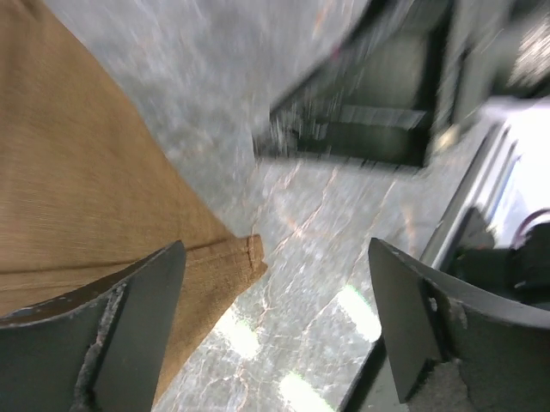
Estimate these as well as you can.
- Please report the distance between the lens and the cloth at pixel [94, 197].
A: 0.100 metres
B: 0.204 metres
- B
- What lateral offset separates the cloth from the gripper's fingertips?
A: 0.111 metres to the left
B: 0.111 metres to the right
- A
